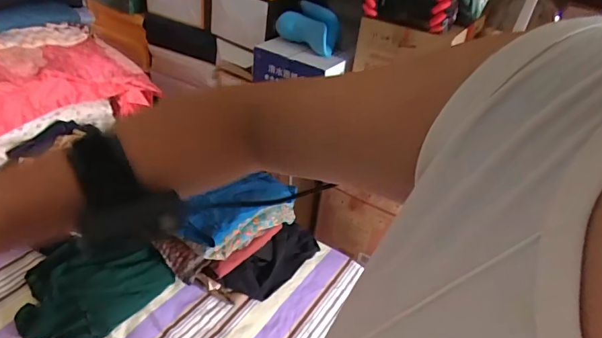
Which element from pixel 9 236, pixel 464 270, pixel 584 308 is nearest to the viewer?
pixel 584 308

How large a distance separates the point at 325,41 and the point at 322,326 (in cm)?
80.4

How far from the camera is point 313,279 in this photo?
1236mm

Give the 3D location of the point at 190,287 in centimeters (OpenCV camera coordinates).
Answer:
(-30.2, 32.2, 112.9)

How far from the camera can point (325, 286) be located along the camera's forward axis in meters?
1.22

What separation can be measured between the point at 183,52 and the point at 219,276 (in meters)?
0.94

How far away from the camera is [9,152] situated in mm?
1161

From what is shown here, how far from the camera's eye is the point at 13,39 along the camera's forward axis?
115.0 centimetres

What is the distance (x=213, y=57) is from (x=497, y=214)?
1.58 m

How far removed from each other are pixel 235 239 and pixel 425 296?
904 mm

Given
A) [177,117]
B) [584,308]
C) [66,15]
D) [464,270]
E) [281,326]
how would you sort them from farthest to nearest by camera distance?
[66,15] > [281,326] > [177,117] > [464,270] > [584,308]

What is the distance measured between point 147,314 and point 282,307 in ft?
1.15

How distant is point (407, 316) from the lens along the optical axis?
0.766 ft

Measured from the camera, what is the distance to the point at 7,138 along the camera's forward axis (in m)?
1.13

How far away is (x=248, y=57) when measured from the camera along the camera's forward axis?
1.38 meters

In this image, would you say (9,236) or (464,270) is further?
(9,236)

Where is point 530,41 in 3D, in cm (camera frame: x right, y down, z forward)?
(11.9, -6.6, 22.0)

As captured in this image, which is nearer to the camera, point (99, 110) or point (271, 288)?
point (271, 288)

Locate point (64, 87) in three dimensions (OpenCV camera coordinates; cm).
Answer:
(-70.3, -24.2, 122.1)

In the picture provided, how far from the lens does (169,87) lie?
148.3 centimetres

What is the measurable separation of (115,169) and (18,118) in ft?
3.58

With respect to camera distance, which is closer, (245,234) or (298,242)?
(245,234)

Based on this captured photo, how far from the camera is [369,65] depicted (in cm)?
117.0
